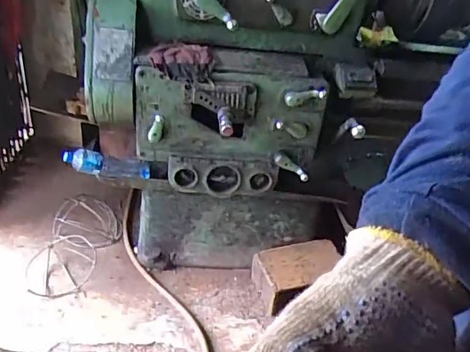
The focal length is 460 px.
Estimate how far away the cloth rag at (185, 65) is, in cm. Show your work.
Opposite edges: (147, 55), (214, 63)
True size ≈ 18.8 cm
Size in the image = √((214 − 147)² + (63 − 55)²) = 67 px
Depth = focal length × true size ÷ size in the image = 460 × 18.8 ÷ 67 = 129.1 cm
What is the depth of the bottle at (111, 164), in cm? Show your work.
Opposite edges: (62, 156), (150, 175)
True size ≈ 29.4 cm
Size in the image = √((150 − 62)² + (175 − 156)²) = 90 px
Depth = focal length × true size ÷ size in the image = 460 × 29.4 ÷ 90 = 150.3 cm
